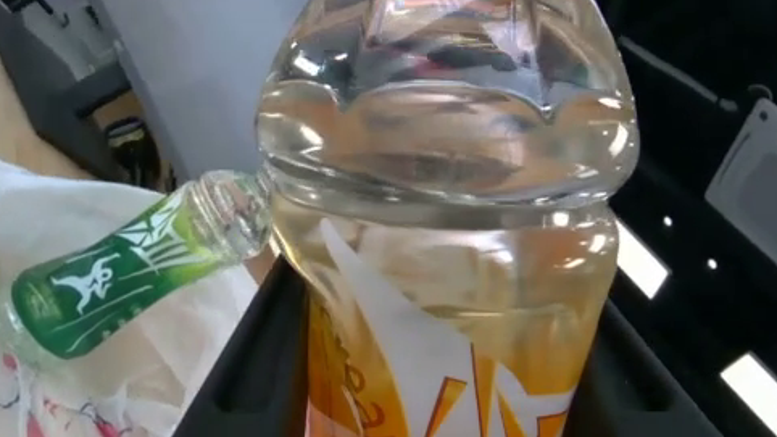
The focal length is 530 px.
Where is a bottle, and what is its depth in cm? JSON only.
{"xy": [83, 292], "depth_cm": 35.4}
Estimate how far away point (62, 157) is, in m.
0.64
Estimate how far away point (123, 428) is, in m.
0.41
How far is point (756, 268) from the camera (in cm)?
281.8
